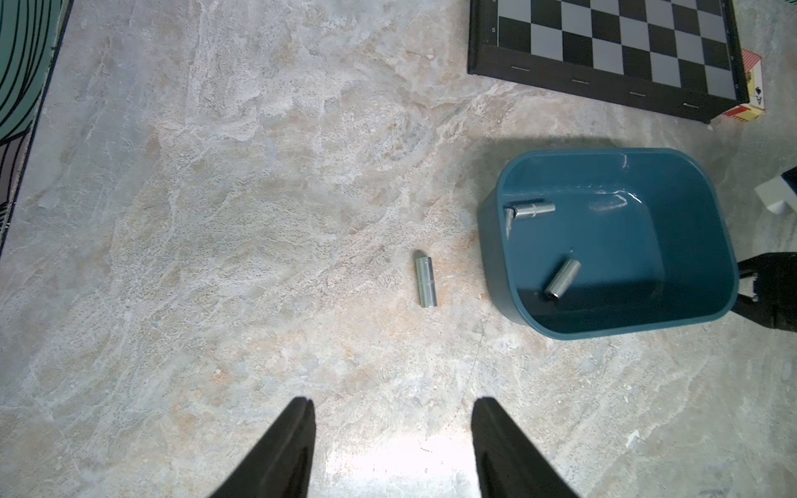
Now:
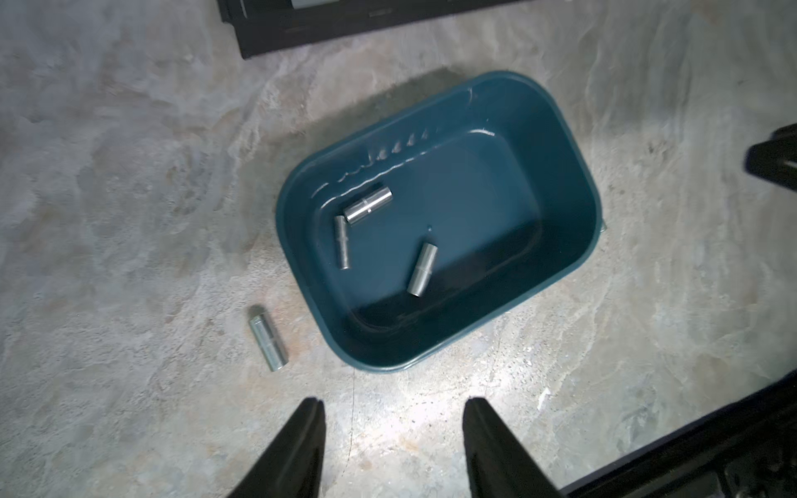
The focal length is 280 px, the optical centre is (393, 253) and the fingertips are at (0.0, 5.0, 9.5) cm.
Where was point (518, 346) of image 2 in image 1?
[619, 381]
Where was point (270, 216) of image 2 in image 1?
[453, 188]
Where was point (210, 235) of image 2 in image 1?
[404, 183]
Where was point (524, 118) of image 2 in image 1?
[675, 195]
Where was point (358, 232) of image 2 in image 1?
[516, 228]
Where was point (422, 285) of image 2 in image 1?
[561, 290]
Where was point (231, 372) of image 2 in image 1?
[384, 295]
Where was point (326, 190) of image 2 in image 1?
[508, 186]
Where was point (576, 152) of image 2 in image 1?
[724, 231]
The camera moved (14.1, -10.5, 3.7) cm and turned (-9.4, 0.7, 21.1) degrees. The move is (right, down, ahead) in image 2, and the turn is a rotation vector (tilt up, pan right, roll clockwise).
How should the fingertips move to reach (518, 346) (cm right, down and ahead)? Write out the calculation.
Same point in image 1: (619, 381)
Lens distortion: small
Without the rotation = (619, 381) rotated by (9.4, -0.7, -21.1) degrees = (627, 246)
Parallax in x = 627 − 518 = 109 px
Pixels from centre = 627 − 393 = 234 px
Depth = (focal length × move right − pixels from centre × move ahead) ÷ parallax = (280 × 14.1 − 234 × 3.7) ÷ 109 = (3948 − 865.8) ÷ 109 = 3082.2 ÷ 109 = 28.3 cm
Right of the camera ≈ 12.6 cm
Down from the camera ≈ 8.9 cm
From the fingertips = (right, down, depth) − fingertips = (12.6, 8.9, 28.3) − (0.0, 5.0, 9.5) = (12.6, 3.9, 18.8) cm
If I closed now, would that point be between the fingertips? no
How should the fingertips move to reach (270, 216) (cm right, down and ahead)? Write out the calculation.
Same point in image 1: (453, 188)
Lens distortion: small
Without the rotation = (453, 188) rotated by (9.4, -0.7, -21.1) degrees = (415, 120)
Parallax in x = 415 − 270 = 145 px
Pixels from centre = 415 − 393 = 22 px
Depth = (focal length × move right − pixels from centre × move ahead) ÷ parallax = (280 × 14.1 − 22 × 3.7) ÷ 145 = (3948 − 81.4) ÷ 145 = 3866.6 ÷ 145 = 26.7 cm
Right of the camera ≈ -11.7 cm
Down from the camera ≈ -3.2 cm
From the fingertips = (right, down, depth) − fingertips = (-11.7, -3.2, 26.7) − (0.0, 5.0, 9.5) = (-11.7, -8.2, 17.2) cm
If I closed now, would that point be between the fingertips? no
